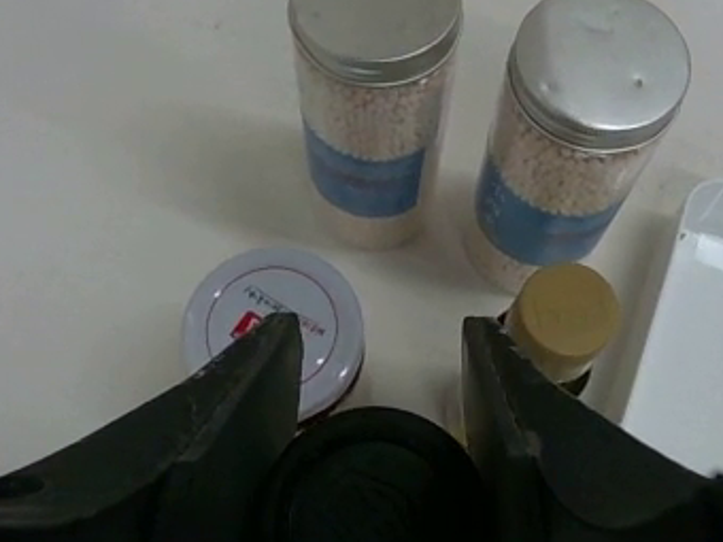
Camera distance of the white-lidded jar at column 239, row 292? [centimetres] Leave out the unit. 28.6
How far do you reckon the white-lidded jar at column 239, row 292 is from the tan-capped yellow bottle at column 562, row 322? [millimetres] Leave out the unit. 115
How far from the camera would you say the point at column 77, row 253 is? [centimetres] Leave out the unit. 39.6
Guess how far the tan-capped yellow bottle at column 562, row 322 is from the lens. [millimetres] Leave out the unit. 224
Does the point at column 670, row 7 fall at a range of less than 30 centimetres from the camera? nope
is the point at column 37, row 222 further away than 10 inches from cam yep
